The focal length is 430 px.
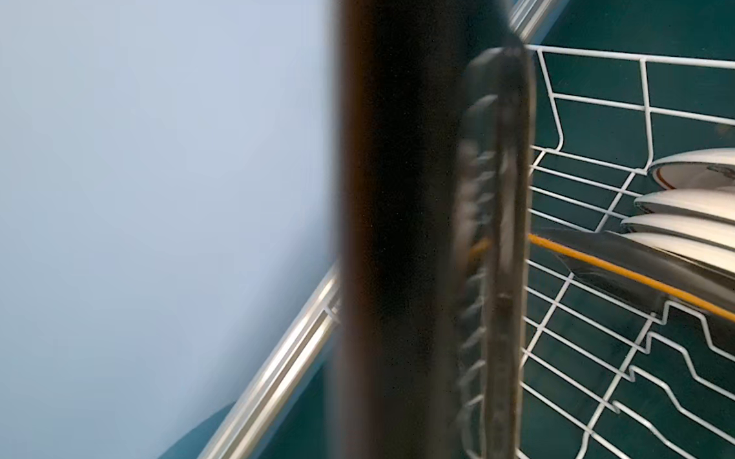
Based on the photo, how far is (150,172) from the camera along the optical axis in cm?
38.6

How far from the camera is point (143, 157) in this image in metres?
0.380

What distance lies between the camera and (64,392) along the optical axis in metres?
0.407

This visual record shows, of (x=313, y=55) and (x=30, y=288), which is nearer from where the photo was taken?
(x=30, y=288)

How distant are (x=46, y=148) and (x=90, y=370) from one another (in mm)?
173

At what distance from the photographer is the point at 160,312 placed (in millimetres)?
428

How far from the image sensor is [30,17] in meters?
0.322

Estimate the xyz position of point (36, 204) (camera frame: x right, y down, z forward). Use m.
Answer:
(-0.222, -0.017, 0.356)

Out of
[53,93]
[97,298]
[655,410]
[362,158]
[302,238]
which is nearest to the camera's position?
[362,158]

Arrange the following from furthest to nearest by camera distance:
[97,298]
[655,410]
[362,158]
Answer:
[97,298]
[655,410]
[362,158]

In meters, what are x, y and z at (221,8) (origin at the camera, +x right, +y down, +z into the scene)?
(-0.109, -0.163, 0.373)

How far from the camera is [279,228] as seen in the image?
0.463 metres

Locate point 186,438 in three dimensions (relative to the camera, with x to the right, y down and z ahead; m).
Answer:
(-0.171, 0.194, 0.479)

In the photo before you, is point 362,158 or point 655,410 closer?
point 362,158

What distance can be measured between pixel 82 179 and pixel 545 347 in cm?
38.5

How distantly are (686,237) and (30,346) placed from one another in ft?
1.487

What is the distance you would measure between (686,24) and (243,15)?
0.464 metres

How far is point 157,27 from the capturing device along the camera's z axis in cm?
35.6

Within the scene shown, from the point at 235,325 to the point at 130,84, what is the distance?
0.728 feet

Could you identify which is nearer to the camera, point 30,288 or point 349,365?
point 349,365

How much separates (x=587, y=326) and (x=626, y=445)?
92 mm

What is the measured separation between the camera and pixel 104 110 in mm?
358

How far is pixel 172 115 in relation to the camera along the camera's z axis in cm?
38.1
